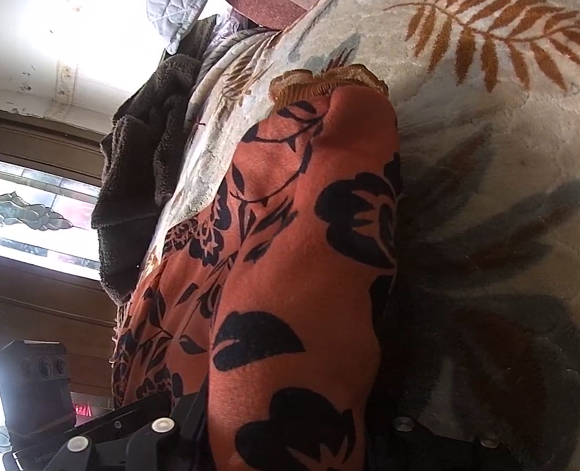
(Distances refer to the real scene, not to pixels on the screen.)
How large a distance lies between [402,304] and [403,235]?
30mm

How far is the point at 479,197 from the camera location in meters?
0.10

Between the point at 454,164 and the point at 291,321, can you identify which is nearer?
the point at 291,321

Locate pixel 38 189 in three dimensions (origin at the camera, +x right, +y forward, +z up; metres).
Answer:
(-0.957, 0.841, 0.234)

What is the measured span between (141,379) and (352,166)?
0.19m

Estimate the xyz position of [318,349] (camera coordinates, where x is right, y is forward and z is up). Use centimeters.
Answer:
(0.7, 6.7, -2.7)

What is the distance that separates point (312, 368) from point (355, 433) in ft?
0.07

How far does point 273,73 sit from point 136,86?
0.88 meters

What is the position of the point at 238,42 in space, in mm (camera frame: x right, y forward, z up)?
(-91, 478, 377)

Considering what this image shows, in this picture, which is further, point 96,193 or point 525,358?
point 96,193

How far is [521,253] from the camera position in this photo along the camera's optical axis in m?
0.08

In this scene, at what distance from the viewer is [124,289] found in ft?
1.79

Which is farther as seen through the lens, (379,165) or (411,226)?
(411,226)

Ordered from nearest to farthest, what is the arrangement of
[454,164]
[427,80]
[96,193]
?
[454,164] < [427,80] < [96,193]

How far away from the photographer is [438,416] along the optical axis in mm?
79

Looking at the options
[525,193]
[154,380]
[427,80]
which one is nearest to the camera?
[525,193]

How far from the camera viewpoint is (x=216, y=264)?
0.488ft

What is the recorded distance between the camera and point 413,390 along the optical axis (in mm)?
91

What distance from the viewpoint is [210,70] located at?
0.49 metres

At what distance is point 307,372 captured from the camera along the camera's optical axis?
0.06 m

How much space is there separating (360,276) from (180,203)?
1.319 ft

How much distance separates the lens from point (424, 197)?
0.390 feet

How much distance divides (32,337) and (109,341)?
310 mm
